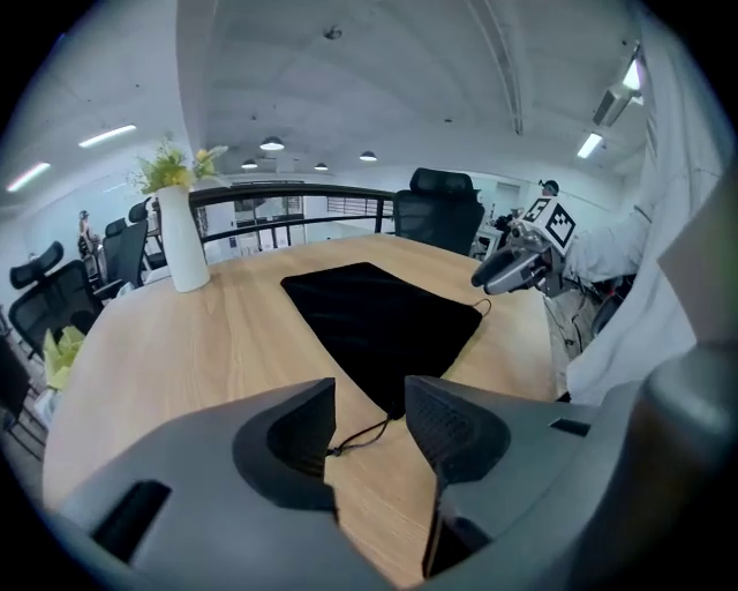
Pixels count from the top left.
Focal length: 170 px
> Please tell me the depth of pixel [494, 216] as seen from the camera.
About 4.010 m from the camera.
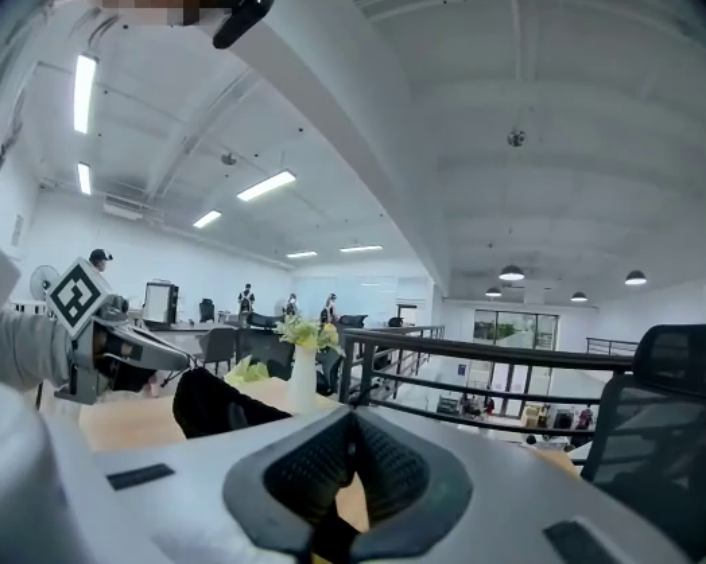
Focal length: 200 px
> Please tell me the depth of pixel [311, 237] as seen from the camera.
About 6.045 m from the camera.
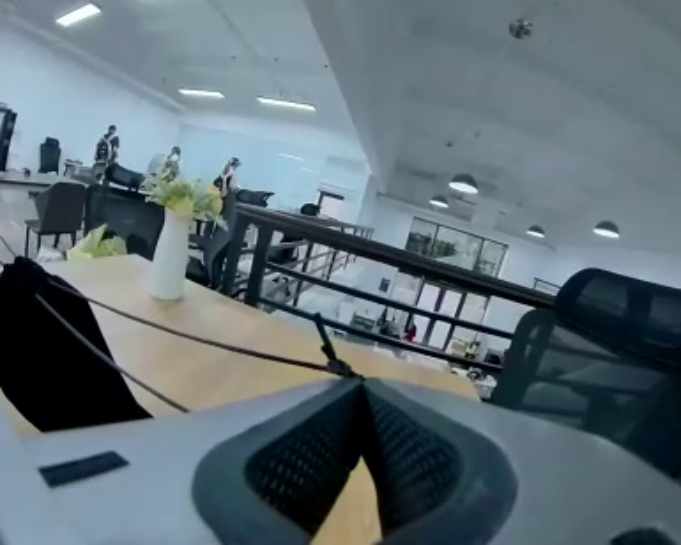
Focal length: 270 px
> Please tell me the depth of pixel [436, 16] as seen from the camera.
About 1.994 m from the camera.
